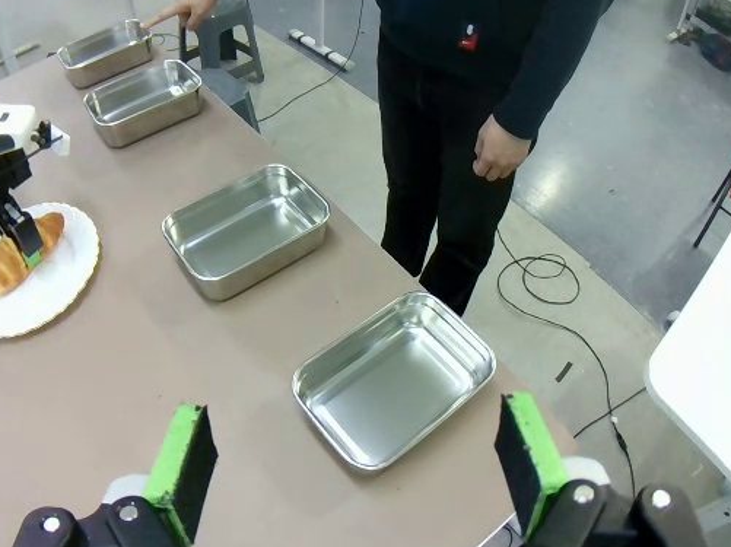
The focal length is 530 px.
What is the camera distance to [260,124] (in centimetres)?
225.6

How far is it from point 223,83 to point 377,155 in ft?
2.402

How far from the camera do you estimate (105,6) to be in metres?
2.917

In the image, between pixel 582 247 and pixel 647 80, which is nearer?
pixel 582 247

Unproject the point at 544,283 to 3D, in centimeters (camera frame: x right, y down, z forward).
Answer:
(62.3, 3.6, 176.0)

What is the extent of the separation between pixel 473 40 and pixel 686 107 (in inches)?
103.05

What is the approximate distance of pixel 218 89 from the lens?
64.75 inches

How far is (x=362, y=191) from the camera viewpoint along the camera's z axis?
2.015 m

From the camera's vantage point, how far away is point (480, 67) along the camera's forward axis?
793mm

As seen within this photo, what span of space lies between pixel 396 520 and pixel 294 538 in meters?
0.098

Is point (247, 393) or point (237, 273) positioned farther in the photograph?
point (237, 273)

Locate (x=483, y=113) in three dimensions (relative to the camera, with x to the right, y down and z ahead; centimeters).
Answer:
(21.3, -28.3, 89.4)

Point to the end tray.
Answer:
(105,50)

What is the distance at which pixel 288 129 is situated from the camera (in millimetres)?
2247

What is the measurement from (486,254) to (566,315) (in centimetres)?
58.2

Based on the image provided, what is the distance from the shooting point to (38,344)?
541mm

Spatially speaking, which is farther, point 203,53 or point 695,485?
point 203,53

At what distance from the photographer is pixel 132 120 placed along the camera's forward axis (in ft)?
2.399
